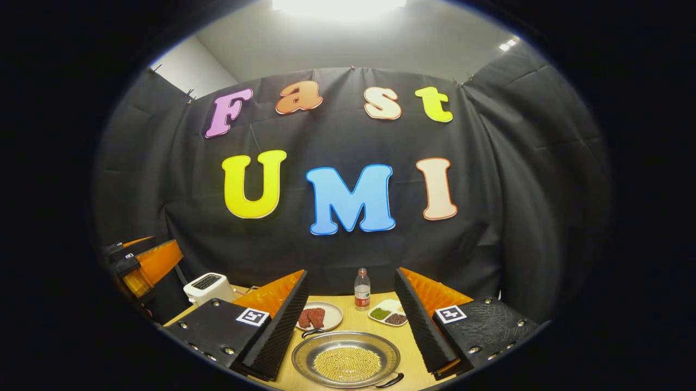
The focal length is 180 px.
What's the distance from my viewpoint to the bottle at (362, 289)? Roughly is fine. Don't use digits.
Fifty-seven centimetres

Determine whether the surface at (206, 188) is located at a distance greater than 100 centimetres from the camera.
No

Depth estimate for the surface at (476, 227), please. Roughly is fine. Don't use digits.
Sixty-eight centimetres

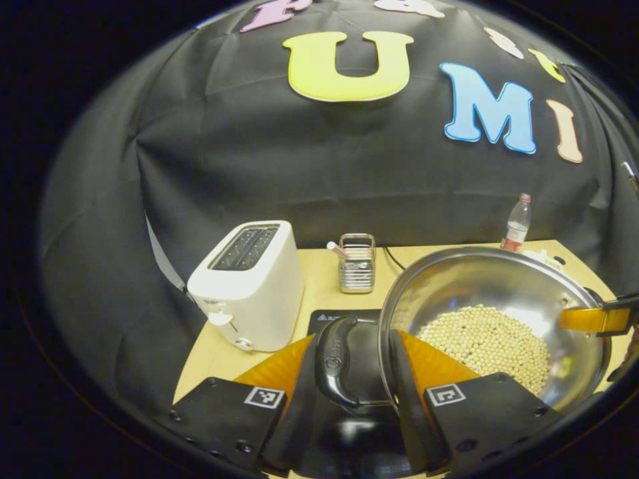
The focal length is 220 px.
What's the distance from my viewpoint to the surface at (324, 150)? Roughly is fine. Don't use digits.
Fifty centimetres

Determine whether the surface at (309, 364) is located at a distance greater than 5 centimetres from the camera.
Yes

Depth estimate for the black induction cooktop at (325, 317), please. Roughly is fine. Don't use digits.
Thirty-five centimetres

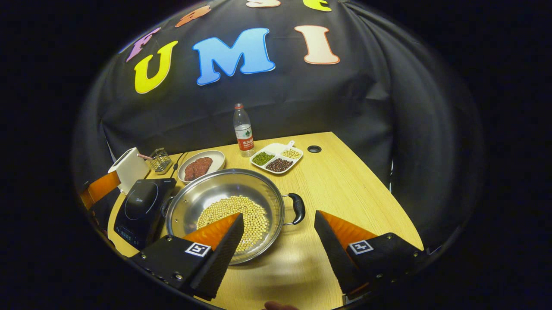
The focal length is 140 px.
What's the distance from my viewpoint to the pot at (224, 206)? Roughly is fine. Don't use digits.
Thirty-one centimetres

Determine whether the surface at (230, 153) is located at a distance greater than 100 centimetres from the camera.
No

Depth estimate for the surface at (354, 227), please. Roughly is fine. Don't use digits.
Nine centimetres

